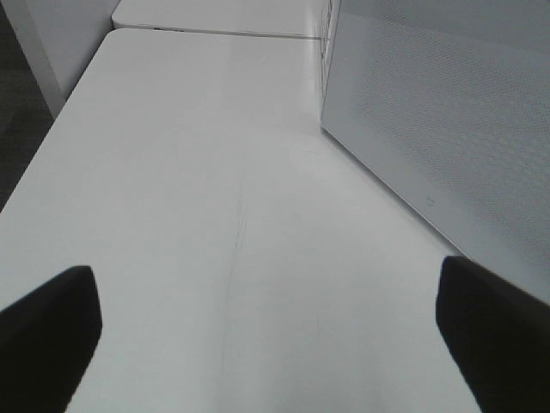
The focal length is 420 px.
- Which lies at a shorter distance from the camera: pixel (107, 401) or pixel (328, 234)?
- pixel (107, 401)
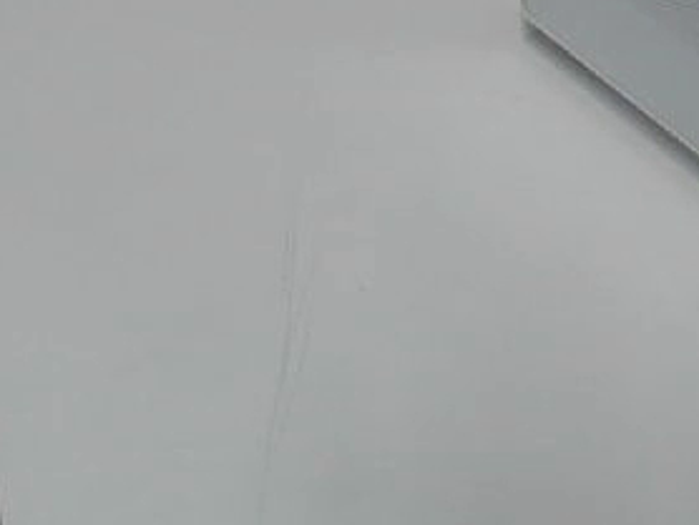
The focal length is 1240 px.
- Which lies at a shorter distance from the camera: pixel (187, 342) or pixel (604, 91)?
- pixel (187, 342)
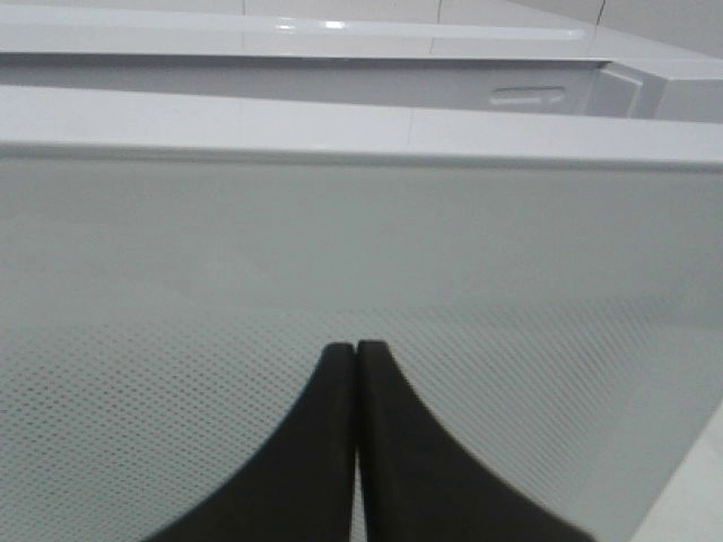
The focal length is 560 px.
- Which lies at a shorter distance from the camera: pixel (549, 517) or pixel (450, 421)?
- pixel (549, 517)
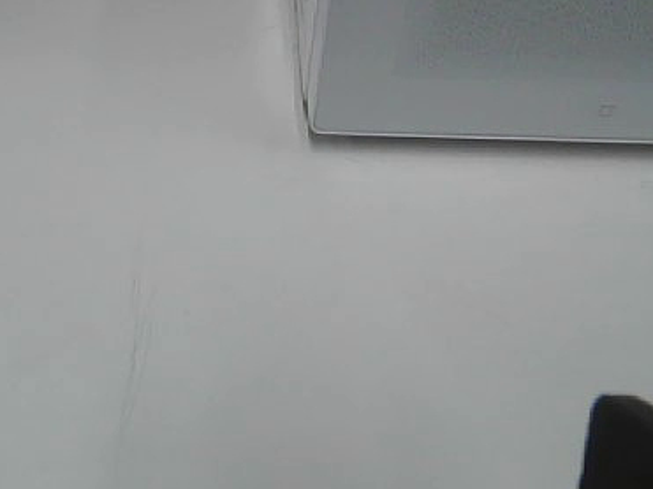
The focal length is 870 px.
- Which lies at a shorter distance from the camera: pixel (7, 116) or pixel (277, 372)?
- pixel (277, 372)
